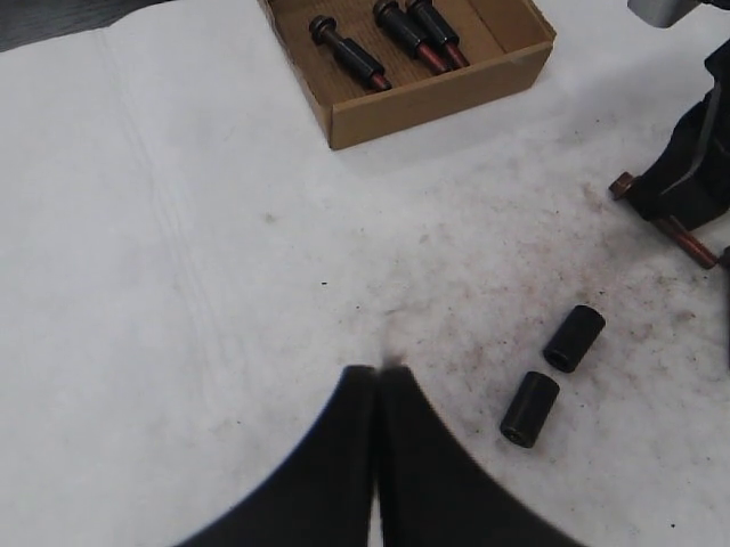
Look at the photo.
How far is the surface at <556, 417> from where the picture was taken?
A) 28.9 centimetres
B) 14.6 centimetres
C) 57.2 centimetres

A

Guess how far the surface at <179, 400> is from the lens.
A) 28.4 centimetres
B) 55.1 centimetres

A

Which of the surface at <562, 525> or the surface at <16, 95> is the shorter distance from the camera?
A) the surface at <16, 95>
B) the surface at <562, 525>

B

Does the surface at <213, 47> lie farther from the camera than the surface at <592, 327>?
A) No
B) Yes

B

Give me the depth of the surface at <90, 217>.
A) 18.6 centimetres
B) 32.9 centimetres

B

